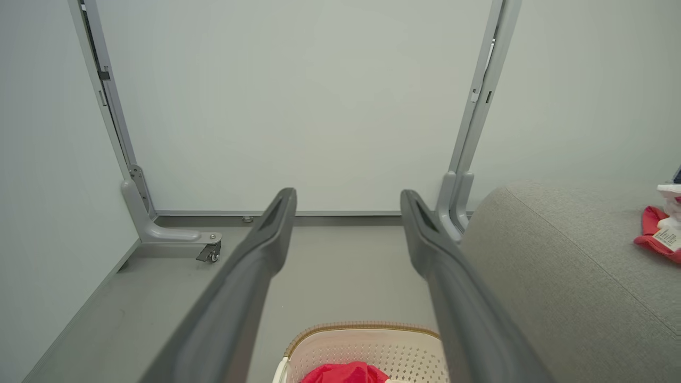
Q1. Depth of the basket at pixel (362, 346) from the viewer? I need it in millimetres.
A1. 470 millimetres.

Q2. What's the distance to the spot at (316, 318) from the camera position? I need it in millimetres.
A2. 621 millimetres.

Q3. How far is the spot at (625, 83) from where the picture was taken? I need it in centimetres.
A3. 77.6 centimetres.

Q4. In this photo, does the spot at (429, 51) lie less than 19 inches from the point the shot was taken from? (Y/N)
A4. N.

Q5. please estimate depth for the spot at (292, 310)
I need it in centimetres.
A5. 63.4 centimetres.

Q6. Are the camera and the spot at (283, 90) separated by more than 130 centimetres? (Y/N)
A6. N.

